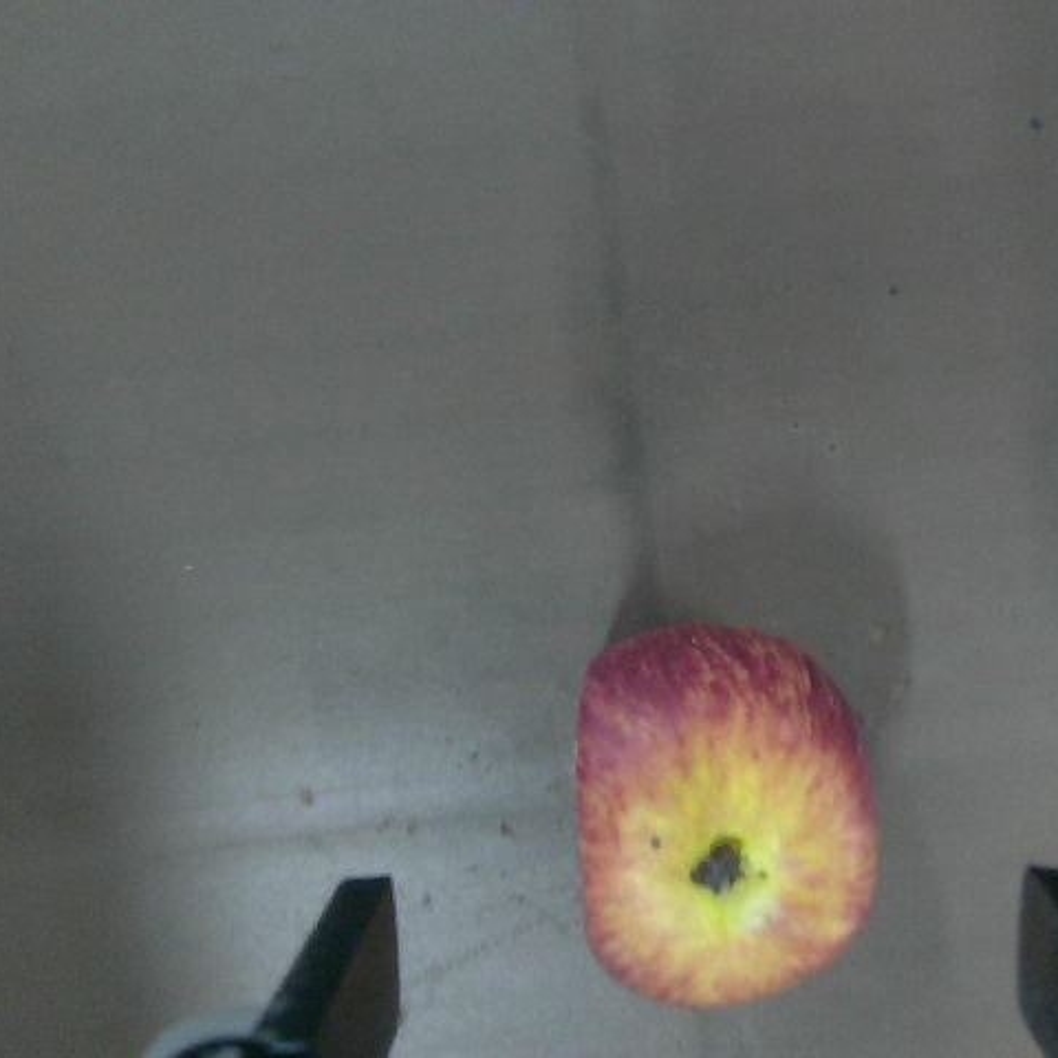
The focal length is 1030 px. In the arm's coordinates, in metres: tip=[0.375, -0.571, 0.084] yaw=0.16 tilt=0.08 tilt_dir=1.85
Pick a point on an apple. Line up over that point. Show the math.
Apple: pixel (726, 810)
Where the gripper would land: (694, 853)
Offset right in the image ≈ 0.005 m
Offset up in the image ≈ 0.008 m
Image right, in the arm's axes = (cos(yaw), sin(yaw)) = (cos(0.16), sin(0.16)) = (0.987, 0.159)
Image up, in the arm's axes = (-sin(yaw), cos(yaw)) = (-0.159, 0.987)
Move = offset right · image right + offset up · image up = 0.005 · (0.987, 0.159) + 0.008 · (-0.159, 0.987) = (0.004, 0.009) m
Target = tip + move = (0.375, -0.571) + (0.004, 0.009) = (0.379, -0.562) m
Length of the move = √(0.004² + 0.009²) = 0.010 m
Already lined up (within 0.02 m)? 0.010 < 0.02, so yes
